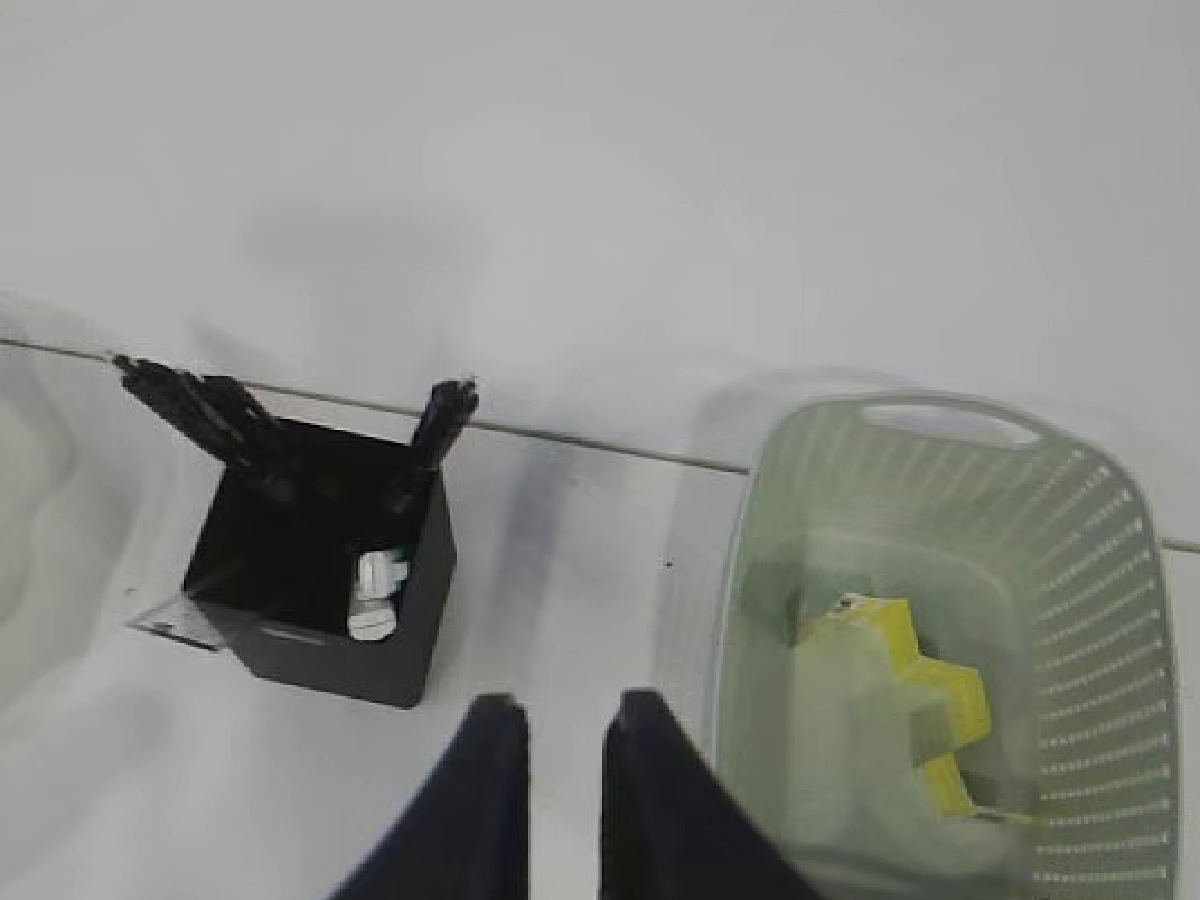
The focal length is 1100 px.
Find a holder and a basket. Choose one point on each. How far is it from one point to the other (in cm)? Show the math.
Holder: at (310, 592), depth ~ 39.0 cm
Basket: at (1104, 742), depth ~ 41.5 cm
Difference across the image ~ 29.8 cm
Depth difference = 41.5 - 39.0 = 2.5 cm
Total distance = sqrt(difference across the image**2 + depth difference**2) = sqrt(29.8**2 + 2.5**2) = 29.9 cm
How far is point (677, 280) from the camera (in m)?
0.552
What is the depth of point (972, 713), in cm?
43.1
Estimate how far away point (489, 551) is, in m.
0.494
